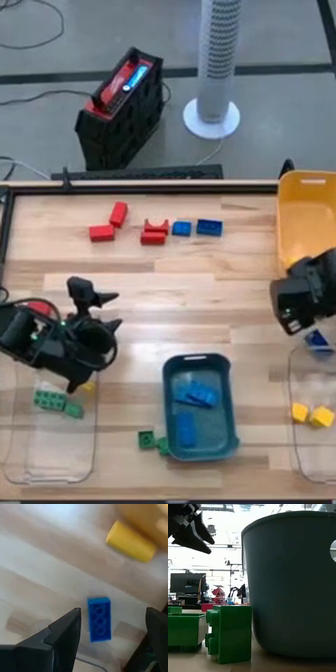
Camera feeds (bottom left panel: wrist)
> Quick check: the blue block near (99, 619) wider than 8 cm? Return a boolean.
False
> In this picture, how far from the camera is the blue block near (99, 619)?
Estimated at 0.224 m.
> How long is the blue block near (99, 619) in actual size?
I'd say 0.069 m.
